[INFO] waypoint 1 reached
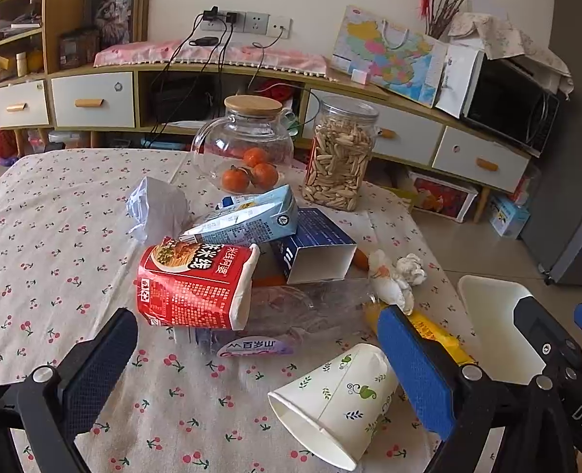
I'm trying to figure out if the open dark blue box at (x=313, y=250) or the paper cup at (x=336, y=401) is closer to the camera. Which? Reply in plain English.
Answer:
In this photo, of the open dark blue box at (x=313, y=250) and the paper cup at (x=336, y=401), the one closer to the camera is the paper cup.
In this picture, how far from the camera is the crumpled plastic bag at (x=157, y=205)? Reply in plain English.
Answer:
The crumpled plastic bag at (x=157, y=205) appears at a camera distance of 283mm.
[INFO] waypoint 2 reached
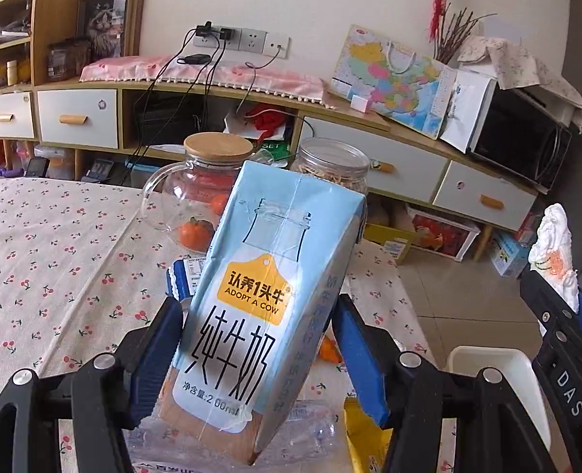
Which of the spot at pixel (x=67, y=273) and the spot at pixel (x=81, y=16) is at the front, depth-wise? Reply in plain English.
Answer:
Of the spot at pixel (x=67, y=273) and the spot at pixel (x=81, y=16), the camera is closer to the spot at pixel (x=67, y=273).
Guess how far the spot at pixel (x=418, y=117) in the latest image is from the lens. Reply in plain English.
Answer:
The z-distance from the camera to the spot at pixel (x=418, y=117) in the latest image is 913mm.
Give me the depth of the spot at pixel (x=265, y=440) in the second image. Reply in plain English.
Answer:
The spot at pixel (x=265, y=440) in the second image has a depth from the camera of 91mm.
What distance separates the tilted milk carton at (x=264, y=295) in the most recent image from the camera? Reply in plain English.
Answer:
The distance from the camera to the tilted milk carton at (x=264, y=295) in the most recent image is 101mm.
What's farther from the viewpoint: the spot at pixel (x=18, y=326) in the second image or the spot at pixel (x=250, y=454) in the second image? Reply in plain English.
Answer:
Of the spot at pixel (x=18, y=326) in the second image and the spot at pixel (x=250, y=454) in the second image, the one farther from the camera is the spot at pixel (x=18, y=326) in the second image.
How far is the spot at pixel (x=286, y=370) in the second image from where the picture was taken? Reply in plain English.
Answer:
The photo places the spot at pixel (x=286, y=370) in the second image at a depth of 95mm.
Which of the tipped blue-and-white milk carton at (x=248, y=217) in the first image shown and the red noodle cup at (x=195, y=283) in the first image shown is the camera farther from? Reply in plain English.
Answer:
Measured from the camera, the farther of the tipped blue-and-white milk carton at (x=248, y=217) in the first image shown and the red noodle cup at (x=195, y=283) in the first image shown is the tipped blue-and-white milk carton.
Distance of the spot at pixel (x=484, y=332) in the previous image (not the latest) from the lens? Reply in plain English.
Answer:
The spot at pixel (x=484, y=332) in the previous image (not the latest) sits 544mm from the camera.
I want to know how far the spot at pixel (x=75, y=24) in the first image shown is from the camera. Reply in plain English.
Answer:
The range from the camera to the spot at pixel (x=75, y=24) in the first image shown is 726mm.
